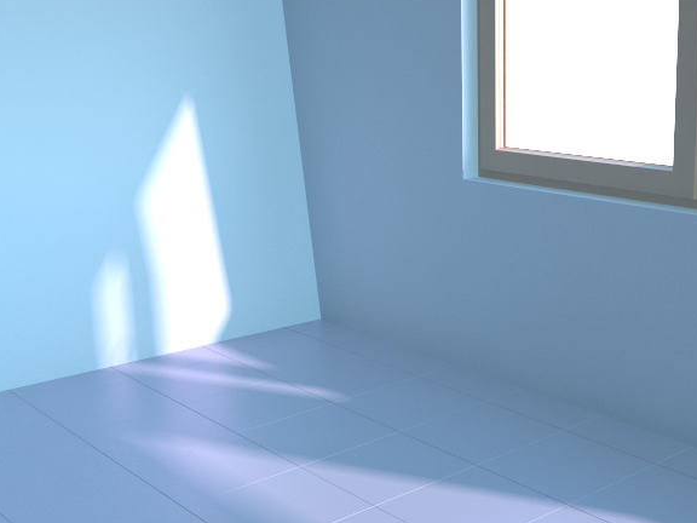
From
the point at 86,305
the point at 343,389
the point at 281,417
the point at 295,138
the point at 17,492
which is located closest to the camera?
the point at 17,492

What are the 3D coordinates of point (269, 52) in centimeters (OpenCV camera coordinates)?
(-33, -87, 450)

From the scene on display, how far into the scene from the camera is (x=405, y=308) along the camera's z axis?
4.22 metres

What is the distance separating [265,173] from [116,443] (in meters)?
1.48

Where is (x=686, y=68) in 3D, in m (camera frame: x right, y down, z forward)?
(0.98, -0.56, 3.08)

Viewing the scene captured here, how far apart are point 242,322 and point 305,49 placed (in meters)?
1.16

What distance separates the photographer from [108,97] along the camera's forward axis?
13.4 feet

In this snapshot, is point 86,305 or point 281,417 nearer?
point 281,417

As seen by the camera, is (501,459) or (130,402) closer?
(501,459)

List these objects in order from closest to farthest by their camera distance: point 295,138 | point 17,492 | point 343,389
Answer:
1. point 17,492
2. point 343,389
3. point 295,138

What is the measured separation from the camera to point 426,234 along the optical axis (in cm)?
405

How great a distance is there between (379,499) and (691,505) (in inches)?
33.3

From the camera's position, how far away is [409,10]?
12.8 feet

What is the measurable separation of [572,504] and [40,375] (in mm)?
2101

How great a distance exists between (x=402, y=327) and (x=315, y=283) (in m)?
0.58

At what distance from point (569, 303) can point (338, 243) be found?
1268 millimetres

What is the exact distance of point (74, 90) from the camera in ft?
13.1

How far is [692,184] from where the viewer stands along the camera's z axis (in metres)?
3.13

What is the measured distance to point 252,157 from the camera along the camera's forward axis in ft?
14.7

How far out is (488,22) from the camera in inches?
145

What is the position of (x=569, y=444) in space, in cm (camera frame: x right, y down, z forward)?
(68, 56, 327)

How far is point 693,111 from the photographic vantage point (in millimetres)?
3082

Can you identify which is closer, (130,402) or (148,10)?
(130,402)
